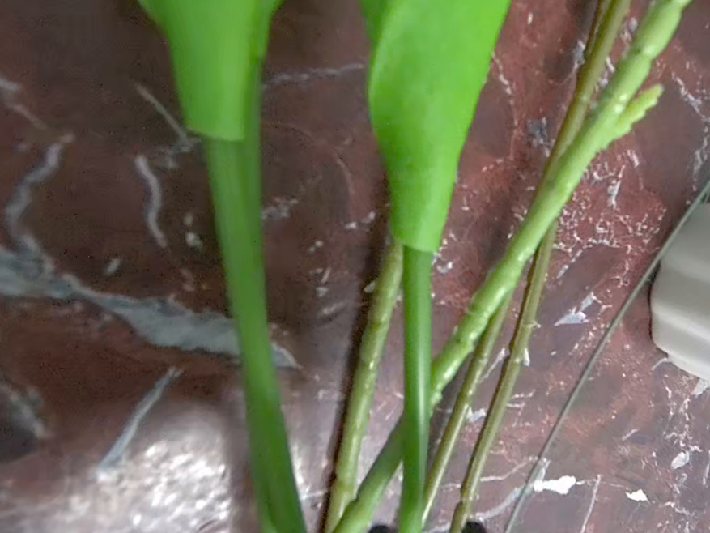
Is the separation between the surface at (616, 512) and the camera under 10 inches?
Yes.
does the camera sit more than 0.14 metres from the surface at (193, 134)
No.
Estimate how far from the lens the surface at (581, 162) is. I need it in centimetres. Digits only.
9.0
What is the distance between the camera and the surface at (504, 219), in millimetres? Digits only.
133
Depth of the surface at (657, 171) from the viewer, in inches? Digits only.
6.2
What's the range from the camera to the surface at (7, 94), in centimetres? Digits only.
8.4
